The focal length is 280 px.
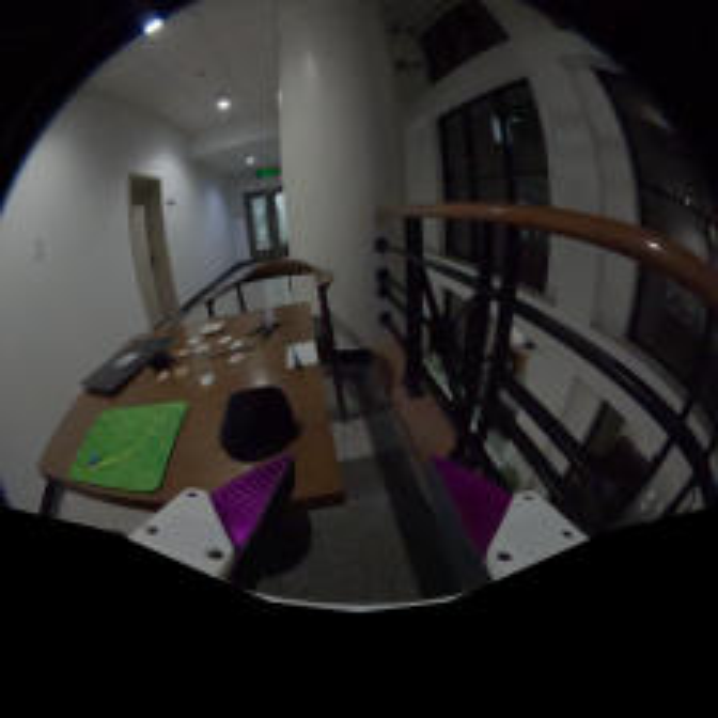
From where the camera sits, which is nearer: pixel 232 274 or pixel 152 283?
pixel 152 283

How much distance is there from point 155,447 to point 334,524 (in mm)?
888

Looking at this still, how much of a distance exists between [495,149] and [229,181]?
579.2 cm

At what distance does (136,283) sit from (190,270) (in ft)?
5.349

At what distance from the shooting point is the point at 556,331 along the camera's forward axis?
0.427 metres

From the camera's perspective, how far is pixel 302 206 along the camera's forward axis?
5.053 feet

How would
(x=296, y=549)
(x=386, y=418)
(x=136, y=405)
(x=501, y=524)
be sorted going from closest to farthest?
(x=501, y=524)
(x=136, y=405)
(x=296, y=549)
(x=386, y=418)

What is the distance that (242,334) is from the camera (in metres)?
0.693

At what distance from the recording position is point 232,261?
232.01 inches

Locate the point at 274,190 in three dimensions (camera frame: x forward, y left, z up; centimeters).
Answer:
(558.6, 203.1, 397.6)

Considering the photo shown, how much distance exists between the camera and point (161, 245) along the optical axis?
274.1cm

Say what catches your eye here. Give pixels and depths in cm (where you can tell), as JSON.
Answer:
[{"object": "dark chair", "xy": [354, 357], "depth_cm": 193.2}, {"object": "wooden-topped railing", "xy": [546, 232]}, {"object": "white pillar", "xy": [331, 129], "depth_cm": 122.3}, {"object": "green mat", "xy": [136, 443], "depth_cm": 33.0}, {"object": "long wooden table", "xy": [200, 392], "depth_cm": 46.7}]

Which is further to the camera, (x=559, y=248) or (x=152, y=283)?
(x=152, y=283)

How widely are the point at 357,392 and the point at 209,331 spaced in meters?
1.191

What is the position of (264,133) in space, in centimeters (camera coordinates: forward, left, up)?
(308.6, 148.4, 351.2)

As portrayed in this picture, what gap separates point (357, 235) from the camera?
153.7cm

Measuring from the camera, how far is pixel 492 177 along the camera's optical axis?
12.186 ft

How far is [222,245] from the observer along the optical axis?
519.6 centimetres
